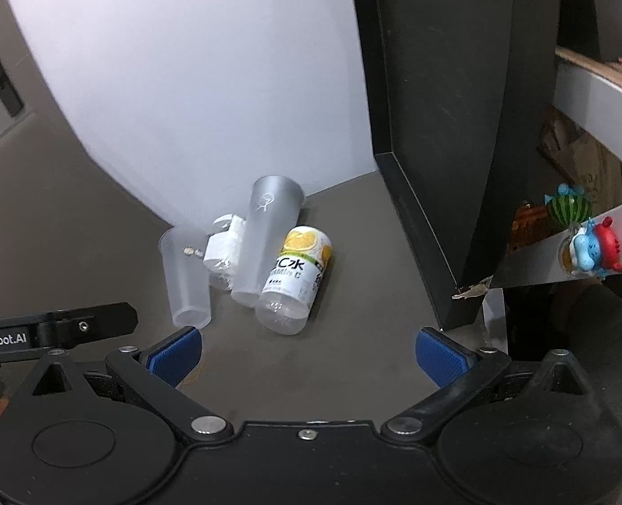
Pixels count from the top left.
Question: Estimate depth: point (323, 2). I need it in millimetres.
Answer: 352 millimetres

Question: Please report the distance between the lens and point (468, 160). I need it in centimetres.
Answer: 23.2 centimetres

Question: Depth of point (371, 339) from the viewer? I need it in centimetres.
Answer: 34.9 centimetres

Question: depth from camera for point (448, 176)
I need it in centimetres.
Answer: 29.1 centimetres

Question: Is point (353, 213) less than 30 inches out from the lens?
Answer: yes

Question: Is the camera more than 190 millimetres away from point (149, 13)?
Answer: yes

